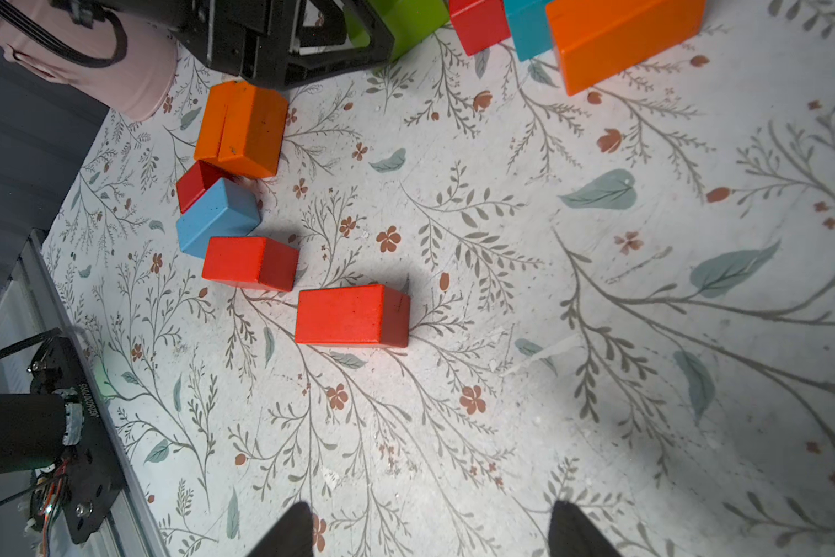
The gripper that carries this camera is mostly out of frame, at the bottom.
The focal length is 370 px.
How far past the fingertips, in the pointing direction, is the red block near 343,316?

Something like 4.5 inches.

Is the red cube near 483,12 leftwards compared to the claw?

No.

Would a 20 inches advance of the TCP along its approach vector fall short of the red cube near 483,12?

No.

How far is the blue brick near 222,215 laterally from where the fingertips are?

I'd say 6.1 inches to the left.

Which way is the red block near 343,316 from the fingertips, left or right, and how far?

Maybe 2.0 inches to the left.

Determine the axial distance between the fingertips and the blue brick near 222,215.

The blue brick near 222,215 is 8.0 inches ahead.

